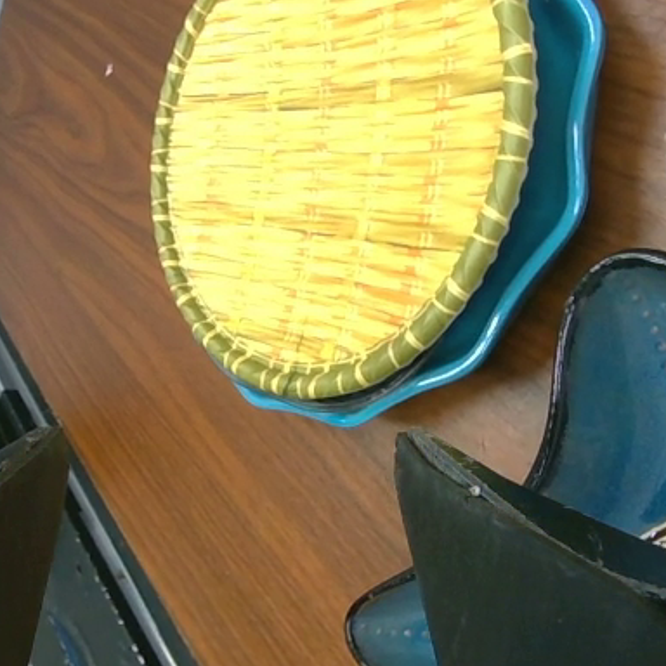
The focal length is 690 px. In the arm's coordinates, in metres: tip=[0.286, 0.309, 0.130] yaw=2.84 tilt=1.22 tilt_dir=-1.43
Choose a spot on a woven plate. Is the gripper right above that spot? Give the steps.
Woven plate: pixel (346, 117)
Going straight down, the gripper lands at: (500, 442)
Offset right in the image ≈ -0.032 m
Offset up in the image ≈ 0.115 m
Image right, in the arm's axes = (cos(yaw), sin(yaw)) = (cos(2.84), sin(2.84)) = (-0.955, 0.297)
Image up, in the arm's axes = (-sin(yaw), cos(yaw)) = (-0.297, -0.955)
Move = offset right · image right + offset up · image up = -0.032 · (-0.955, 0.297) + 0.115 · (-0.297, -0.955) = (-0.004, -0.119) m
Target = tip + move = (0.286, 0.309) + (-0.004, -0.119) = (0.282, 0.190) m
Distance to move = √((-0.004)² + (-0.119)²) = 0.119 m
Lined up (within 0.02 m)? 0.119 ≥ 0.02, so no
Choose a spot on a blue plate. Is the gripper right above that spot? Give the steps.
Blue plate: pixel (550, 212)
Going straight down, the gripper lands at: (500, 442)
Offset right in the image ≈ 0.034 m
Offset up in the image ≈ 0.063 m
Image right, in the arm's axes = (cos(yaw), sin(yaw)) = (cos(2.84), sin(2.84)) = (-0.955, 0.297)
Image up, in the arm's axes = (-sin(yaw), cos(yaw)) = (-0.297, -0.955)
Move = offset right · image right + offset up · image up = 0.034 · (-0.955, 0.297) + 0.063 · (-0.297, -0.955) = (-0.051, -0.050) m
Target = tip + move = (0.286, 0.309) + (-0.051, -0.050) = (0.235, 0.259) m
Distance to move = √((-0.051)² + (-0.050)²) = 0.071 m
Lined up (within 0.02 m)? 0.071 ≥ 0.02, so no
